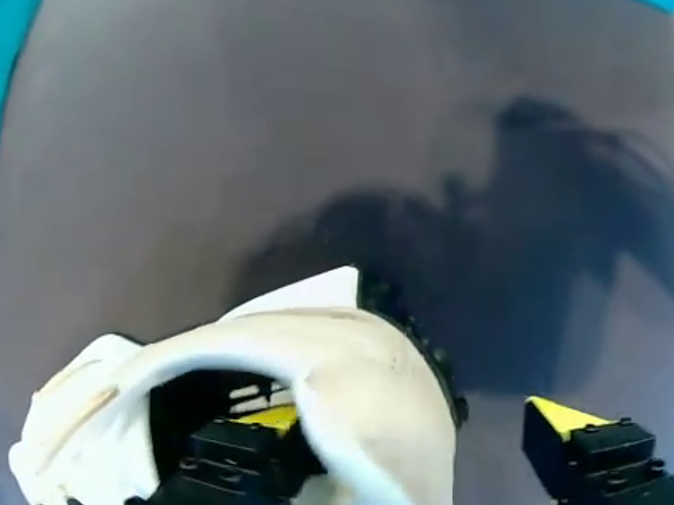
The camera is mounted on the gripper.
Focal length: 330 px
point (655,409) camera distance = 152 millimeters
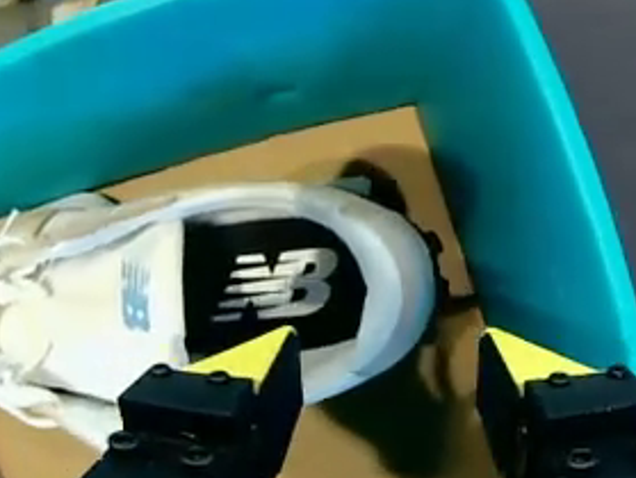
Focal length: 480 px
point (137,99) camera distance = 172 millimeters
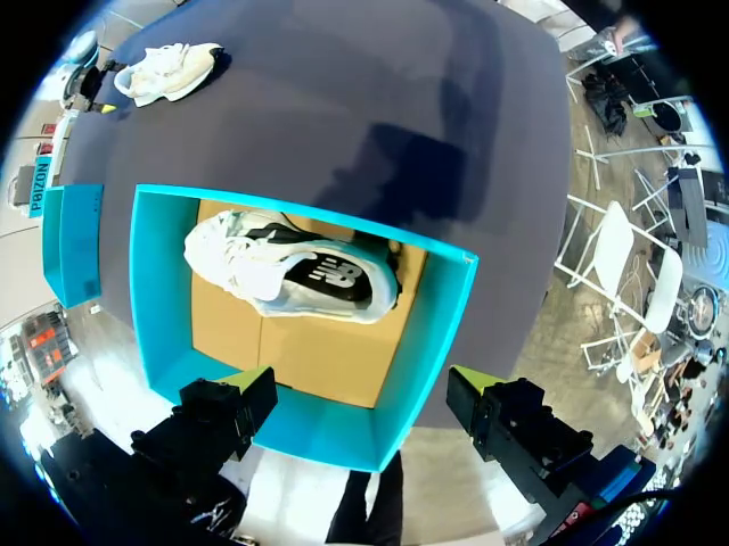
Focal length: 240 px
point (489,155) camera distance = 288 millimeters
